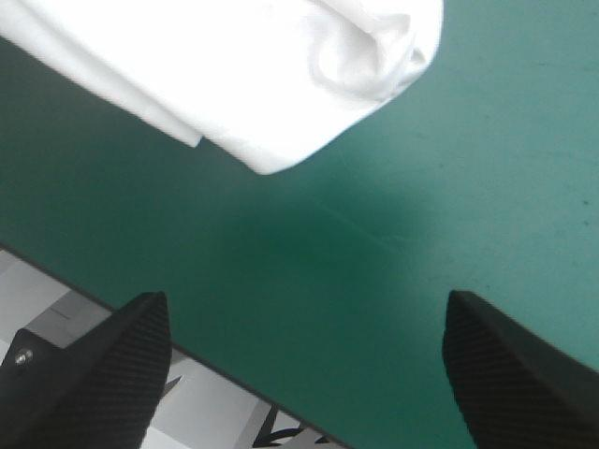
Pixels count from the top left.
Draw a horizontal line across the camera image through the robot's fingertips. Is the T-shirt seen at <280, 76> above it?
Yes.
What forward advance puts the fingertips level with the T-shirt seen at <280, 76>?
The T-shirt seen at <280, 76>: 7.6cm.
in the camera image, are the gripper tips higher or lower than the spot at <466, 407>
In the camera image, the gripper tips appear higher than the spot at <466, 407>.
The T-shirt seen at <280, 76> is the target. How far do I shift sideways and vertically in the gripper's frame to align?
Go 0.8cm to the left and 5.6cm up.
